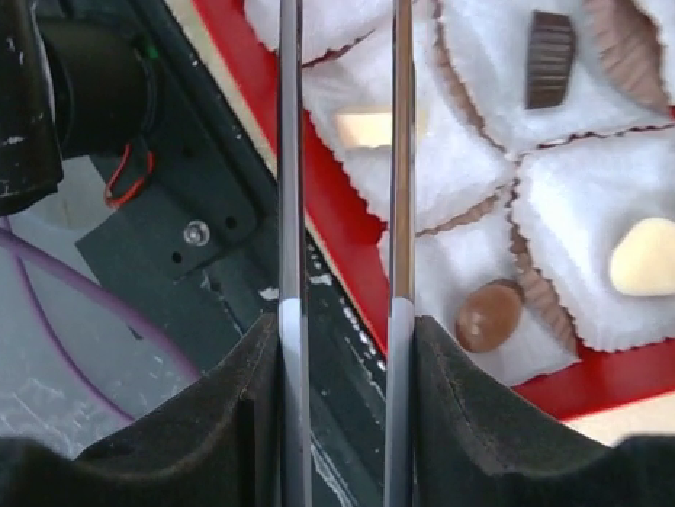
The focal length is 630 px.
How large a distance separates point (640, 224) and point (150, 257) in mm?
239

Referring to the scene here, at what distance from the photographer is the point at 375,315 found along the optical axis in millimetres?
254

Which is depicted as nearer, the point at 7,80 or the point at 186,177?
the point at 7,80

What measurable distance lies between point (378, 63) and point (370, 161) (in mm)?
41

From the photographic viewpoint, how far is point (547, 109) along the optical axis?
0.801 feet

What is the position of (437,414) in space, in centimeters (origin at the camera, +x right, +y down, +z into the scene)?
(1.4, 2.2, 8.7)

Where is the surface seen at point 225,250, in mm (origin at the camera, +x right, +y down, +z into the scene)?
(-56, -1, 322)

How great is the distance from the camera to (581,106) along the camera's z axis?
0.790 ft

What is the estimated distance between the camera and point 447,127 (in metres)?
0.265

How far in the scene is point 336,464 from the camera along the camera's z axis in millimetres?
340

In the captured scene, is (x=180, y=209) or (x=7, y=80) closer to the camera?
(x=7, y=80)

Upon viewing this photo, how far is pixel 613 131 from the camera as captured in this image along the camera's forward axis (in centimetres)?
23.2

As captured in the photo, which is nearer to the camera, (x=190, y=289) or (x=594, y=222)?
(x=594, y=222)

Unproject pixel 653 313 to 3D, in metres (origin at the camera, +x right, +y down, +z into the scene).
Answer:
(0.127, 0.024, 0.247)

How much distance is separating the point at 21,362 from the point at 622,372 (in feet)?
1.164

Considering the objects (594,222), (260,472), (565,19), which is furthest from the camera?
(594,222)

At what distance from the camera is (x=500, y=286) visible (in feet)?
0.863

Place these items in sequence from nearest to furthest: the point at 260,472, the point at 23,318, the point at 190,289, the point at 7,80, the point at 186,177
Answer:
the point at 260,472, the point at 7,80, the point at 186,177, the point at 190,289, the point at 23,318

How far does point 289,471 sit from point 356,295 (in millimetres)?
144

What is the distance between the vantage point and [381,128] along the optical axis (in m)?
0.262

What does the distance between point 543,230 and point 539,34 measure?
0.078 metres

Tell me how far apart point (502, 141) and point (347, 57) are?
0.075 m

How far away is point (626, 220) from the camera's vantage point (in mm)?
248
